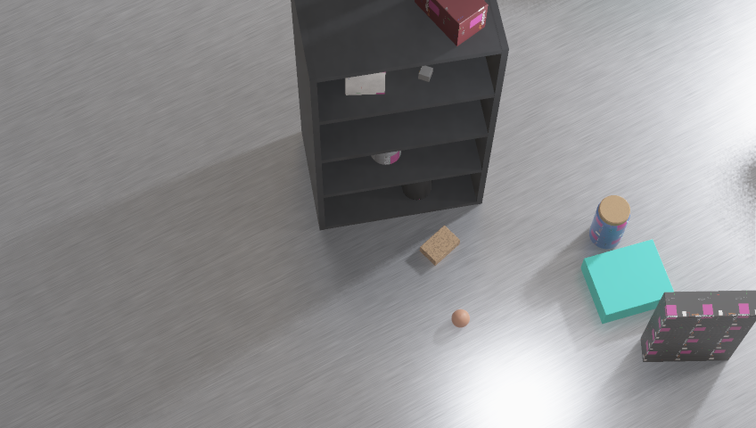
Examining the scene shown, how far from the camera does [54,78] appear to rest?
3451mm

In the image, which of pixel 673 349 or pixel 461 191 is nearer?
pixel 673 349

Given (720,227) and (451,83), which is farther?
(720,227)

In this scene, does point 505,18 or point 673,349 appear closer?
point 673,349

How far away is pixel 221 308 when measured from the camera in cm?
322.2

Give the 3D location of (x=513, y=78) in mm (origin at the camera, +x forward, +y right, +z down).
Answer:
(3461, 315, -317)

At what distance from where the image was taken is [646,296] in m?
3.182

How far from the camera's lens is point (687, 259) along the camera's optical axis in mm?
3278

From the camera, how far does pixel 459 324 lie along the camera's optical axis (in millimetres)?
3180

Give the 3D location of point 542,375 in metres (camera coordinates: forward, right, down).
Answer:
(3.166, 0.351, 0.345)

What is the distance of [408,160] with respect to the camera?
124.88 inches

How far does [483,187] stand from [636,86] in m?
0.487

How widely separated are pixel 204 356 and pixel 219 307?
11.5 cm

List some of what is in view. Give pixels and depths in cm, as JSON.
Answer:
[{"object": "jar", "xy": [610, 222], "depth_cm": 316.2}]

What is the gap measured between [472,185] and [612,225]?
34.3cm

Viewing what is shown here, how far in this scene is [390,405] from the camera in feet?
10.291

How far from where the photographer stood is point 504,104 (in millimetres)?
3432

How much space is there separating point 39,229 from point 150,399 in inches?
18.63
